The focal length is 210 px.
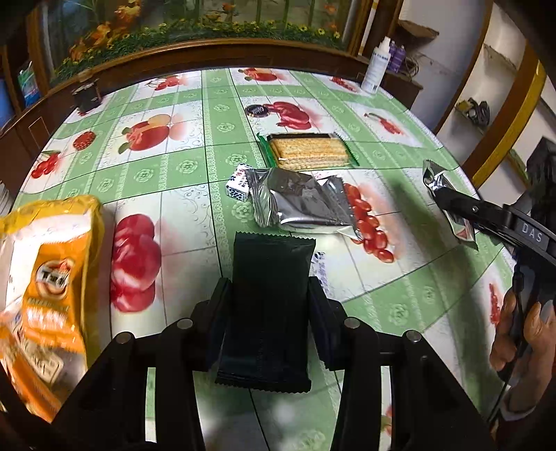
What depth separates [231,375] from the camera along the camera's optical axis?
81 millimetres

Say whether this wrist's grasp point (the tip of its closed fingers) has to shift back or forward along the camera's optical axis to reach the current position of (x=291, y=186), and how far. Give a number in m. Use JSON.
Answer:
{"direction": "forward", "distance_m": 0.028}

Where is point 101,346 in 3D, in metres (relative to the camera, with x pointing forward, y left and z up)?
(0.090, 0.107, -0.077)

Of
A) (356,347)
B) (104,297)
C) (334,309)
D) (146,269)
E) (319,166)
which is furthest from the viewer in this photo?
(319,166)

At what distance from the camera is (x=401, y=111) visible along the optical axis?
390 millimetres

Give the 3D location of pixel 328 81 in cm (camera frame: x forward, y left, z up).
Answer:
(40.7, -14.5, 34.9)

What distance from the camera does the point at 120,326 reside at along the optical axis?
116 millimetres

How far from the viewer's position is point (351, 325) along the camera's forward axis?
72mm

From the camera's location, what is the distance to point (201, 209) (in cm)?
17.8

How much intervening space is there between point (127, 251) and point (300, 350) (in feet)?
0.483

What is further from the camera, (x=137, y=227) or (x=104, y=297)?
(x=137, y=227)

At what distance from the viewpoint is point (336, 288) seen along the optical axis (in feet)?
0.505

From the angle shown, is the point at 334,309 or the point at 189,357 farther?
the point at 334,309

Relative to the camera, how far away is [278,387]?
0.255ft

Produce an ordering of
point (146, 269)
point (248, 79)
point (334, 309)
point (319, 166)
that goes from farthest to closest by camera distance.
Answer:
point (248, 79) → point (319, 166) → point (146, 269) → point (334, 309)

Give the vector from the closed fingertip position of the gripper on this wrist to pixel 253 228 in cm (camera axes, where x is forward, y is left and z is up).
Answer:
(4.3, 1.1, 3.4)

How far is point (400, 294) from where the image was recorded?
0.155 m

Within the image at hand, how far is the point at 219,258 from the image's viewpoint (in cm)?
15.7

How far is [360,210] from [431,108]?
5.448 feet

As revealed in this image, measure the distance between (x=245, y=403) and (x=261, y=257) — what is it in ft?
0.326

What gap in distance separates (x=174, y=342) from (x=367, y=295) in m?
0.146

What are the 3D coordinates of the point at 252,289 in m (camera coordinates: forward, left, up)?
(0.107, 0.008, -0.032)

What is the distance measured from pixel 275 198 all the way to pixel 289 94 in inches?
11.05

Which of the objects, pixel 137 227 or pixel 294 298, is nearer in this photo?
pixel 294 298

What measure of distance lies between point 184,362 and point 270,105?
1.095ft

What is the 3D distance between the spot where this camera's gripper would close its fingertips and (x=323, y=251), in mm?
62

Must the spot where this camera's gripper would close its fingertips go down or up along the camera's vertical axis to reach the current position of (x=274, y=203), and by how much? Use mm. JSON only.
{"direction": "up", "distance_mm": 52}
